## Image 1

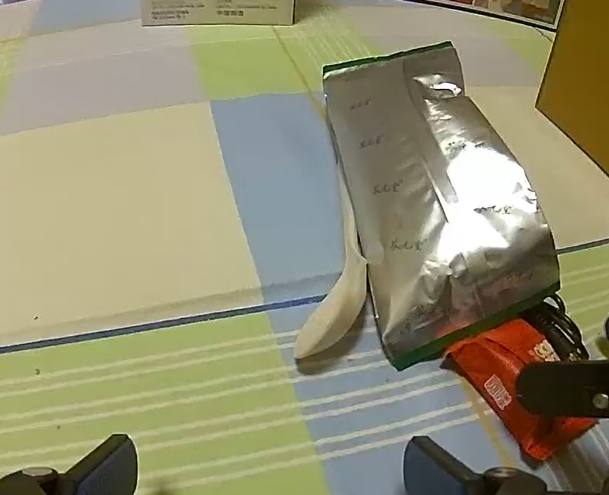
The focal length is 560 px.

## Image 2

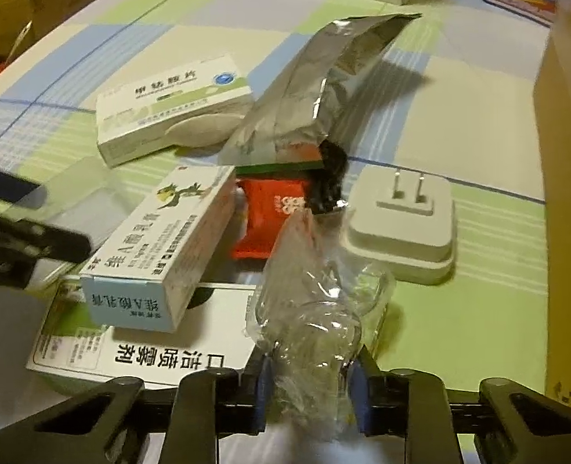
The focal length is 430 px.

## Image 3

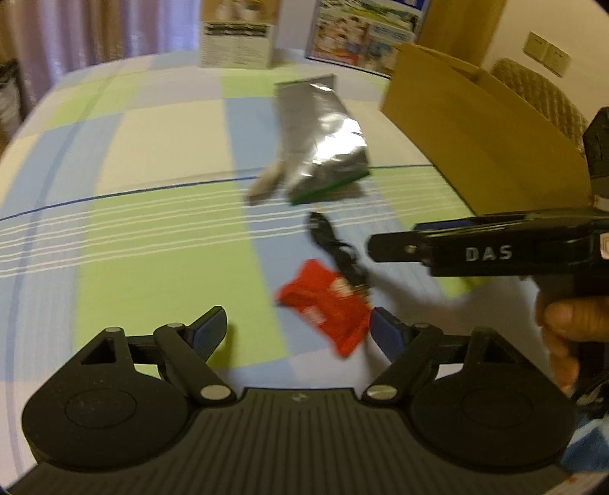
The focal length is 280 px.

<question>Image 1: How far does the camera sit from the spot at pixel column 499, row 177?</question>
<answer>Its depth is about 22.6 cm.</answer>
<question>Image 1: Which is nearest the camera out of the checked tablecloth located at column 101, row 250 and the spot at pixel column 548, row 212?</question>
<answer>The checked tablecloth located at column 101, row 250 sits closer.</answer>
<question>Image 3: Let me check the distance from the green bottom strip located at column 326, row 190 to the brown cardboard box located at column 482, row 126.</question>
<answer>Around 19.9 cm.</answer>
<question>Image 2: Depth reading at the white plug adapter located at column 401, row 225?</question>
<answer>I'd estimate 21.9 cm.</answer>
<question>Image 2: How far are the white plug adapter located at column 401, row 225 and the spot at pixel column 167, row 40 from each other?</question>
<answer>Around 35.2 cm, point to point.</answer>
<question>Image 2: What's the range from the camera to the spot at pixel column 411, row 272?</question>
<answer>22.1 cm.</answer>
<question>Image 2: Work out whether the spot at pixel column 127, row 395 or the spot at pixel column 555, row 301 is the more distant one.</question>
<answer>The spot at pixel column 555, row 301 sits farther back.</answer>
